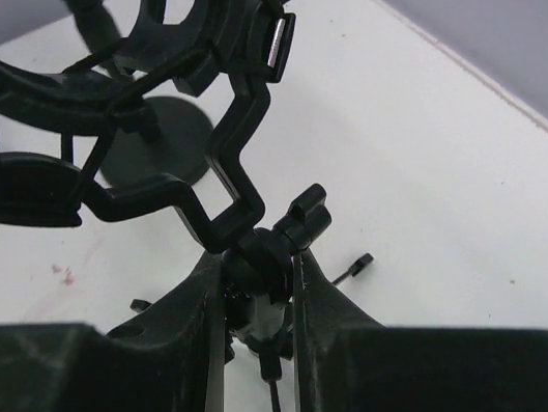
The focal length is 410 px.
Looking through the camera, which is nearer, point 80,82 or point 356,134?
point 80,82

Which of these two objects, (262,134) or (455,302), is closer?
(455,302)

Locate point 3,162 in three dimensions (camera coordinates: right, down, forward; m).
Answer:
(-0.049, -0.008, 0.074)

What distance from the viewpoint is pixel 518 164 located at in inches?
14.00

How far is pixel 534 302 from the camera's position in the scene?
0.30 m

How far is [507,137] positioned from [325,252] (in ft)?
0.68

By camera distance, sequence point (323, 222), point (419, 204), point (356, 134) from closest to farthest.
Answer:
point (323, 222) → point (419, 204) → point (356, 134)

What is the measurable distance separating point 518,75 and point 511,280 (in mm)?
206

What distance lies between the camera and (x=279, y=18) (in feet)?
0.33

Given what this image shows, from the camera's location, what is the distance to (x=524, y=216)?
33.2 cm

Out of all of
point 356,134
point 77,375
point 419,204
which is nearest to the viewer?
point 77,375

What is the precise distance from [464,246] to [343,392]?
0.32m

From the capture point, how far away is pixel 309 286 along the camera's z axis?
0.334ft

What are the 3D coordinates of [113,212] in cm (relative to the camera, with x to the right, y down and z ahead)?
(-3.6, 0.1, 9.1)

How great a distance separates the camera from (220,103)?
406 millimetres

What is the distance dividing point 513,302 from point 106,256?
320 millimetres

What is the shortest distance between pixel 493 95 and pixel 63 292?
0.43 m

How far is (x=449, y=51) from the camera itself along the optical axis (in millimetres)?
426

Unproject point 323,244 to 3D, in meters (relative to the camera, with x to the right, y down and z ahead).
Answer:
(0.040, 0.031, 0.329)

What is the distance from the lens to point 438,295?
30.5 cm

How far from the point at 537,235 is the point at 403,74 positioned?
7.85 inches

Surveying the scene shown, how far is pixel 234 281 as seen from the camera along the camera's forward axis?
0.12m

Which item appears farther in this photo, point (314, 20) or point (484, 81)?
point (314, 20)
